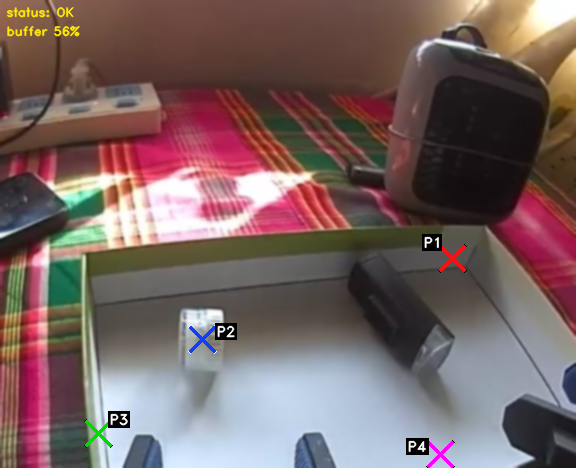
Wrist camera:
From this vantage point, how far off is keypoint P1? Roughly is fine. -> 29 cm
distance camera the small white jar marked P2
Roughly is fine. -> 18 cm
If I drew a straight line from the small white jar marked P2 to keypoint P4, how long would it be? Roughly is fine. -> 12 cm
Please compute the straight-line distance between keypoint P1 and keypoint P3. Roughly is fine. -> 23 cm
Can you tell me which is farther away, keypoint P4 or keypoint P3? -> Keypoint P4
